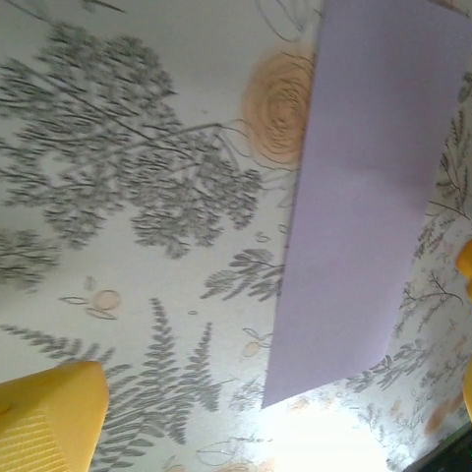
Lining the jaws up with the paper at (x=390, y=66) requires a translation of 47mm right and 66mm up.
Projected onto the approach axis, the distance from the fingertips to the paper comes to 111mm.
